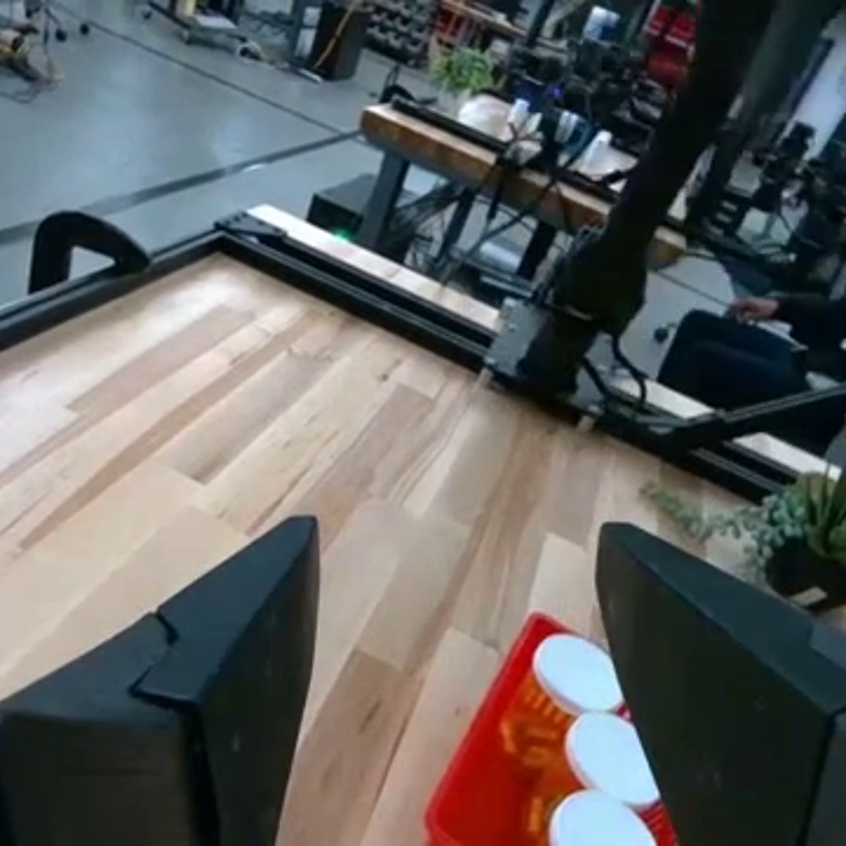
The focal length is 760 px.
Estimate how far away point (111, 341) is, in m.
0.596
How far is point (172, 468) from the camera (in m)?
0.499
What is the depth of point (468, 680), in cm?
43.7
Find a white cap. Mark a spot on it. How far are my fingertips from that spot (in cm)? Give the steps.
Where the fingertips would meet: pixel (470, 562), depth ~ 11.0 cm
White cap: pixel (569, 661), depth ~ 37.3 cm
Ahead = object depth - fingertip depth = 37.3 - 11.0 = 26.3 cm
Right of the fingertips ~ 7.3 cm
Down from the fingertips ~ 9.5 cm
Straight-line distance = sqrt(ahead**2 + right**2 + down**2) = sqrt(26.3**2 + 7.3**2 + 9.5**2) = 28.9 cm
